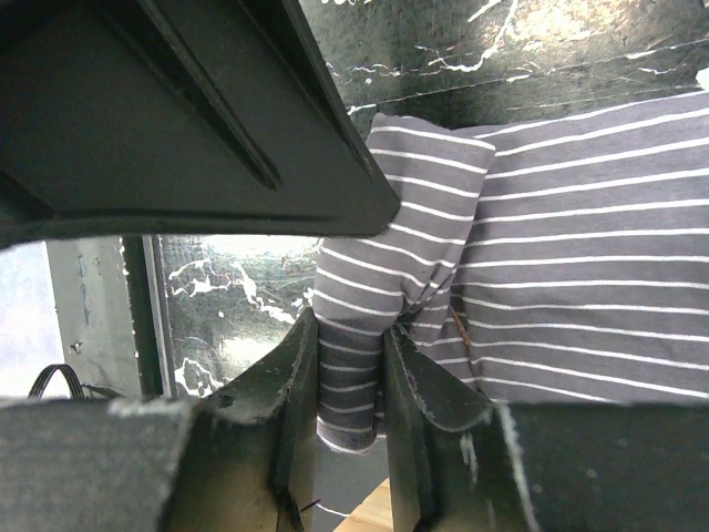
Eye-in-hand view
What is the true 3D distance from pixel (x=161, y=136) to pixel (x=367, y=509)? 14.0 cm
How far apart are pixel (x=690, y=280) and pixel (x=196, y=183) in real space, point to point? 12.2 cm
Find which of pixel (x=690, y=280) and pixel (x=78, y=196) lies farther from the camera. pixel (x=690, y=280)
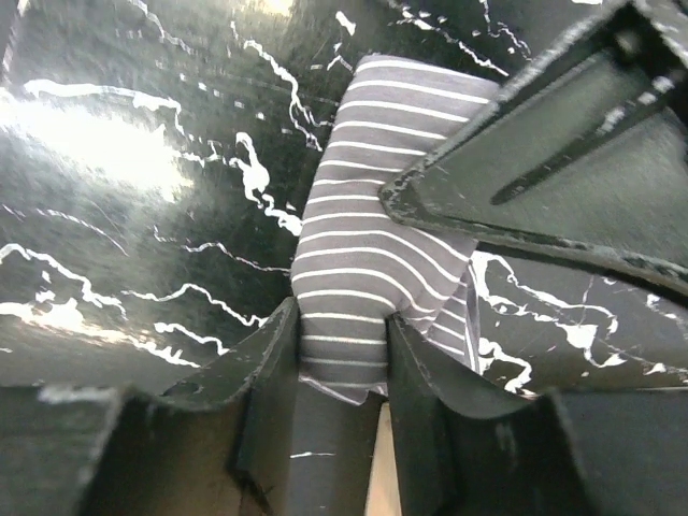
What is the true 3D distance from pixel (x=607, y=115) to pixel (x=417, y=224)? 5.5 cm
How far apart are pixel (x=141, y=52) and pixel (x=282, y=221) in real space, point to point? 7.0 cm
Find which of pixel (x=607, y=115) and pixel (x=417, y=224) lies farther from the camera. pixel (x=417, y=224)
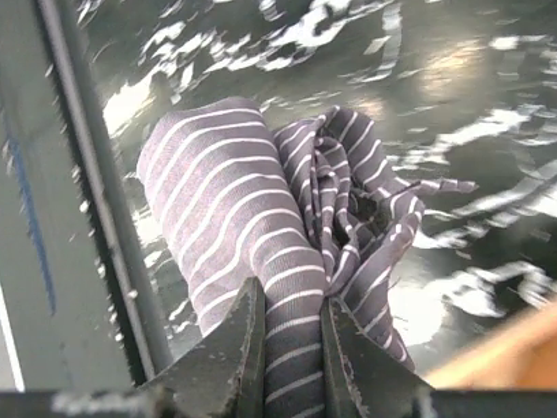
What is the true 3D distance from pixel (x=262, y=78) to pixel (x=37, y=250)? 23.3 cm
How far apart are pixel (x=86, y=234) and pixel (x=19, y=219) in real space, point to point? 7.7 cm
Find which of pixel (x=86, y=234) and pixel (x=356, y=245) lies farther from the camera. pixel (x=86, y=234)
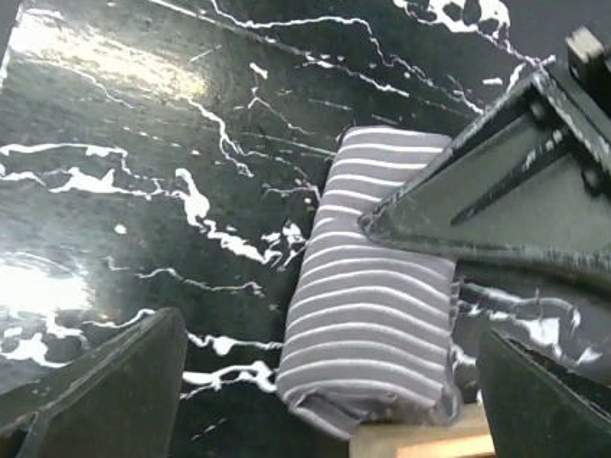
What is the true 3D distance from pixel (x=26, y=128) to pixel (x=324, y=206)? 11.4 cm
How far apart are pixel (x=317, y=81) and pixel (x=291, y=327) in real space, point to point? 10.9 cm
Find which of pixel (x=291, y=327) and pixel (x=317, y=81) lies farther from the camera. pixel (x=317, y=81)
